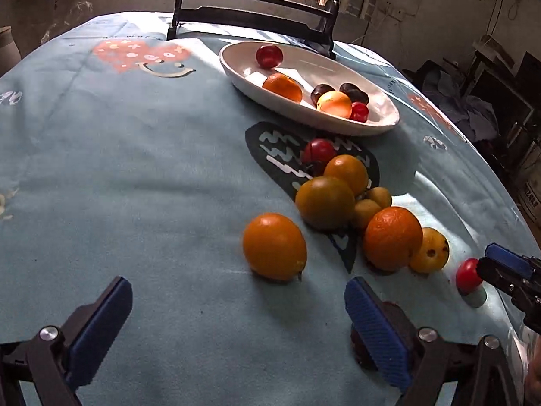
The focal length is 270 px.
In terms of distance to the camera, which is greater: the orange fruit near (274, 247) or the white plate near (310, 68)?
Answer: The white plate.
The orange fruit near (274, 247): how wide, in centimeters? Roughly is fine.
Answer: 4 cm.
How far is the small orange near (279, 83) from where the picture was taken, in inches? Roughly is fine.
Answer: 10 in.
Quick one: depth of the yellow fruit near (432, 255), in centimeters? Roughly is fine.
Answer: 16 cm.
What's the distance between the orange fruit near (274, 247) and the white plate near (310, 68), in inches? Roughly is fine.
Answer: 15 in.
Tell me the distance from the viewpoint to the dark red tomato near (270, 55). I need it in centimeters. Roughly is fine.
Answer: 33 cm.
